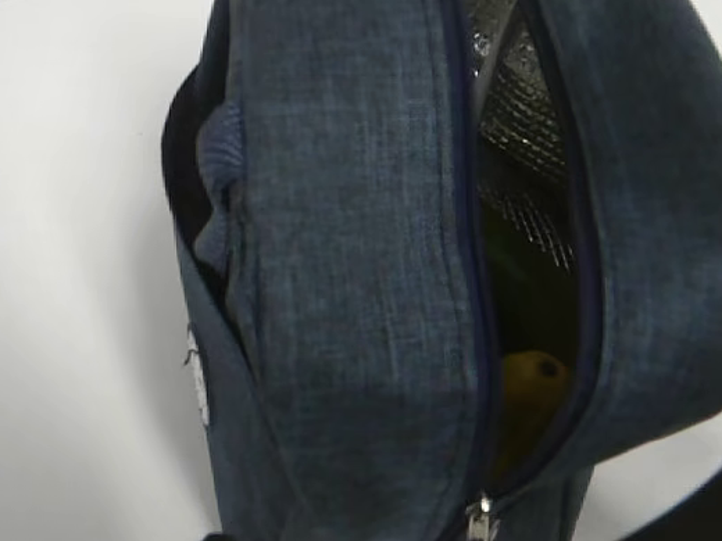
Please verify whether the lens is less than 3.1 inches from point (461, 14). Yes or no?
No.
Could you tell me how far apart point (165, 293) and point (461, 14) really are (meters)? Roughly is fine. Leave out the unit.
0.23
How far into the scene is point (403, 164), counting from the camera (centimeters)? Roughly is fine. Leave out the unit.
13
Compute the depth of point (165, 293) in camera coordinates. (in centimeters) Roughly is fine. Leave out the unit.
33
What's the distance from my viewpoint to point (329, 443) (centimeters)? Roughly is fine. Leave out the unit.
13
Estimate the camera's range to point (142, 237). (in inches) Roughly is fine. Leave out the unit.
13
